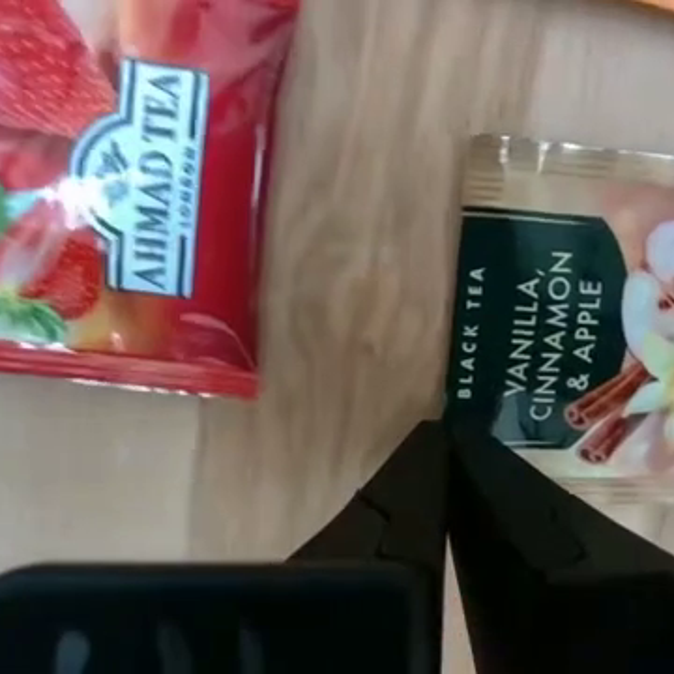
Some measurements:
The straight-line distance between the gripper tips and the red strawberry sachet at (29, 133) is 8 centimeters.
